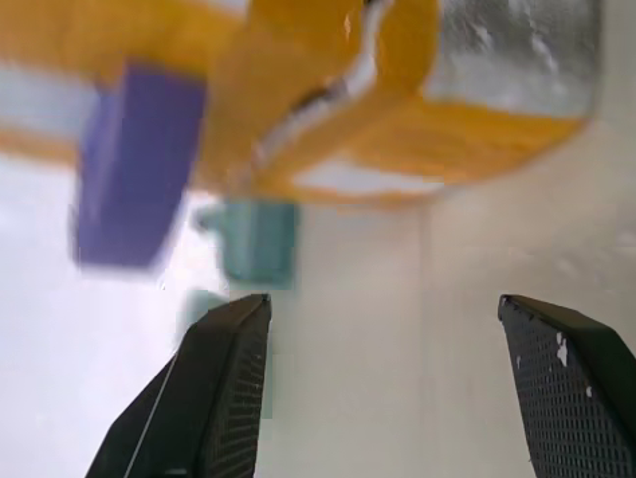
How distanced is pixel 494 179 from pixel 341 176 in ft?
0.211

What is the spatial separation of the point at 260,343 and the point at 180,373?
0.021 m

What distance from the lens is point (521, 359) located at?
0.307 ft

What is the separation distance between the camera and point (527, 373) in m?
0.089

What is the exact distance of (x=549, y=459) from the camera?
0.079 m

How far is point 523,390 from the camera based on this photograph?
92mm

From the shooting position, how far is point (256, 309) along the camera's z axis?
9.0 centimetres

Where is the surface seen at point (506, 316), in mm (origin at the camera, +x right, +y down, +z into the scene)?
(37, 15, 102)

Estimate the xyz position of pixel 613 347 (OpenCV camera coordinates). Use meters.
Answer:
(0.042, 0.015, 0.073)

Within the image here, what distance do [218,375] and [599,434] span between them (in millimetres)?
50

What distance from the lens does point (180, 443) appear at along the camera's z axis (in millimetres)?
61

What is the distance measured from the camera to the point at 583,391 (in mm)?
69

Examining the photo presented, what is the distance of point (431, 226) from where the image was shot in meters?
0.254

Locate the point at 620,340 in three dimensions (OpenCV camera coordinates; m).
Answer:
(0.044, 0.015, 0.074)

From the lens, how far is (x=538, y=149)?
190 mm
